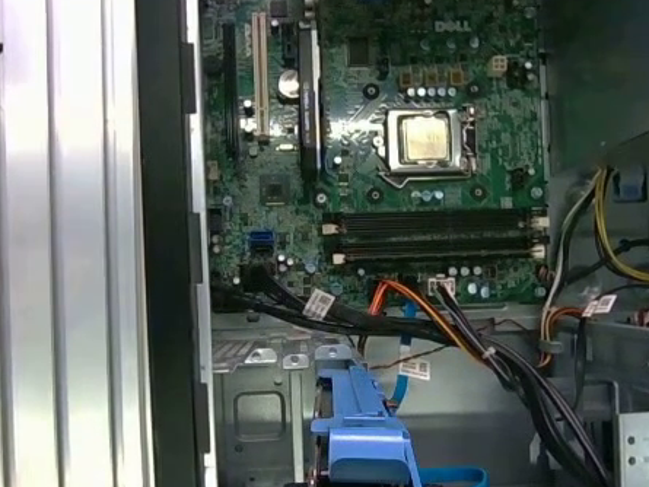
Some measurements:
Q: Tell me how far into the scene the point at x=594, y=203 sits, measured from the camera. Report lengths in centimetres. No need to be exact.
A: 42
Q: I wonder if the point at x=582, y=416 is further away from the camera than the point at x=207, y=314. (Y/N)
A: Y.
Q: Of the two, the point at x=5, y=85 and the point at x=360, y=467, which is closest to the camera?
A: point at x=360, y=467
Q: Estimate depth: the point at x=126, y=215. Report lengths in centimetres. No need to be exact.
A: 43
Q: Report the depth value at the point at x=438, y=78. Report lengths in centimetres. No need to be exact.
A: 43
